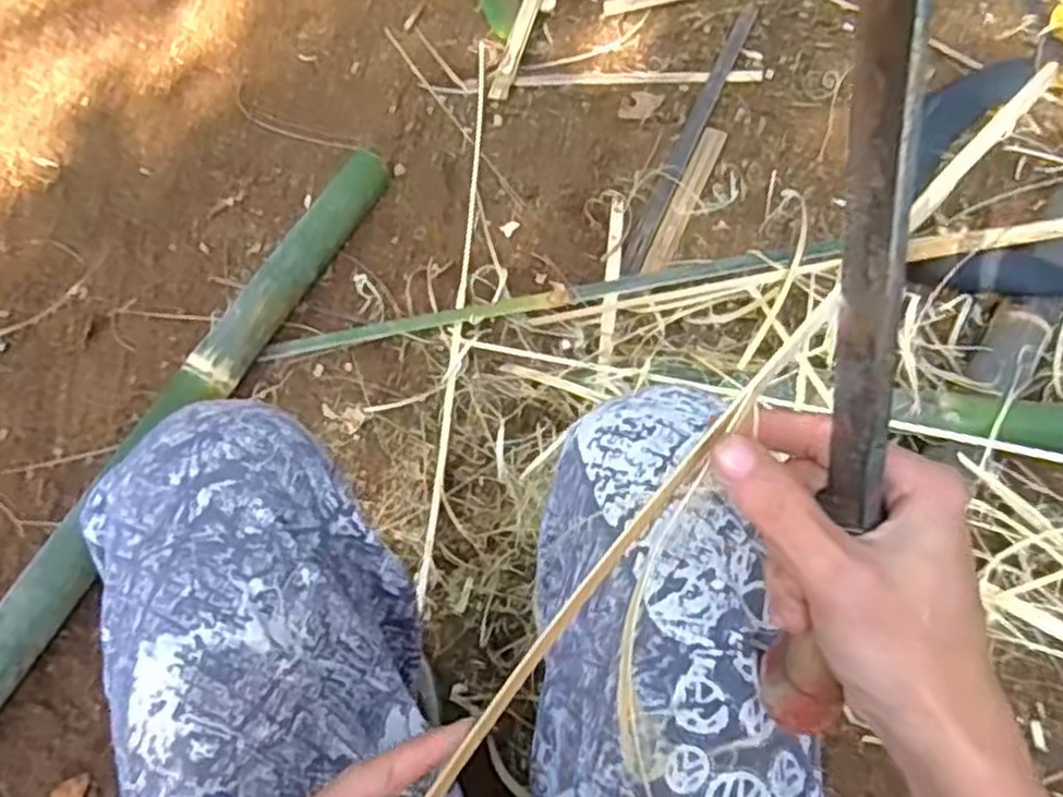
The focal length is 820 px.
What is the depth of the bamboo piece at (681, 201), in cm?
101.5
